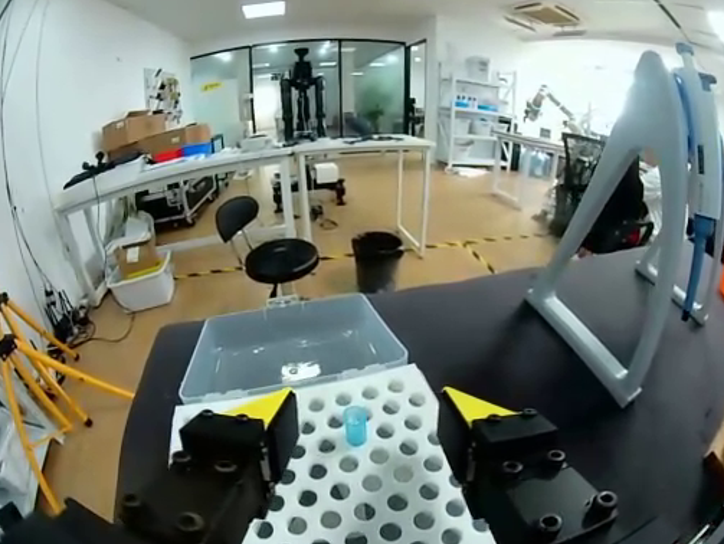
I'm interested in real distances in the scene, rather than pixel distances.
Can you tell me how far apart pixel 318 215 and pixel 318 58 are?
3.75m

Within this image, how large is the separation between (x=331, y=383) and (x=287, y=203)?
1560mm

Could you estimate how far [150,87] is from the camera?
256.8cm

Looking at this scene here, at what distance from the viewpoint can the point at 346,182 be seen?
11.834ft

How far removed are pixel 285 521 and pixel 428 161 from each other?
5.893 feet

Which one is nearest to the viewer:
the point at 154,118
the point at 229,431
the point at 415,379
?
the point at 229,431

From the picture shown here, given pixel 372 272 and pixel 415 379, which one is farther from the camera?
pixel 372 272

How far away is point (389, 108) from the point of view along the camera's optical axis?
5172mm

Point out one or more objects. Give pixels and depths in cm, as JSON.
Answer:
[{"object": "white tip box", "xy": [367, 508], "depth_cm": 9.1}]

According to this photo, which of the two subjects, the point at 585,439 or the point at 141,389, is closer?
the point at 585,439

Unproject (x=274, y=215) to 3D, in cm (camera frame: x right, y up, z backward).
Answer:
(-82.3, 53.5, -275.6)

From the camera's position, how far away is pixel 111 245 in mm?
1798

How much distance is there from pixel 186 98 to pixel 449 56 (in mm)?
4273

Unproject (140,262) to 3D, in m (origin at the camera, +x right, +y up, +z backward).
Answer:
(-1.248, 0.060, -1.393)

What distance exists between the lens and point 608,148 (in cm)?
16.8

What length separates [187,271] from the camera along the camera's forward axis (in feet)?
6.12

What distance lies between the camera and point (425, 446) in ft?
0.37

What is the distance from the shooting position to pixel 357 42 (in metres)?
4.37
